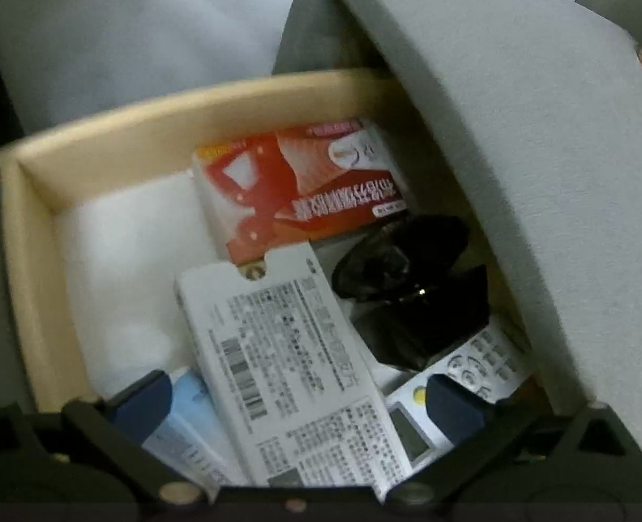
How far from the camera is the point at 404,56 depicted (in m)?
0.128

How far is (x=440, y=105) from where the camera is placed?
12.3 cm

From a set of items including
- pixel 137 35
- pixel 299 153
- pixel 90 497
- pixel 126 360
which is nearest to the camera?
pixel 90 497

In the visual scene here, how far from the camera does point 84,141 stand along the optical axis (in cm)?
16.6

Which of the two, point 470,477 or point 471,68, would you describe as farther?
point 471,68

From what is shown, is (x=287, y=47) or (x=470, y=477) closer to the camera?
(x=470, y=477)

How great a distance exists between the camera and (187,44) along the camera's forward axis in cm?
32.7

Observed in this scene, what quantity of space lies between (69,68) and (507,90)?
356mm

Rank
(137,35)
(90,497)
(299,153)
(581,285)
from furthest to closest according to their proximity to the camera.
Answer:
(137,35), (299,153), (581,285), (90,497)

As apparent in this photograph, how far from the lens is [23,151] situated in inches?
6.00

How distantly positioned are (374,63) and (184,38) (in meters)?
0.207

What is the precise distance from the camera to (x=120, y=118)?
17.0 centimetres

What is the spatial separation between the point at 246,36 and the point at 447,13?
0.267 metres

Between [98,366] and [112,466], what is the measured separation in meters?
0.150

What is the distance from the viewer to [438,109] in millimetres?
124

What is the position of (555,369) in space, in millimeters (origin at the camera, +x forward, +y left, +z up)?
(106, -75, -33)

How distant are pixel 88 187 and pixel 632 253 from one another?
272 mm

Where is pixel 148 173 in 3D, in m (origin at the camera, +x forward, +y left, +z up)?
(0.213, 0.099, 0.053)

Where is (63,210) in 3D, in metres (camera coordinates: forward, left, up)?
(0.199, 0.152, 0.033)

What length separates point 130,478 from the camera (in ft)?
0.174

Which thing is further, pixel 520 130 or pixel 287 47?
pixel 287 47

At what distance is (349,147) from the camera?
240 mm
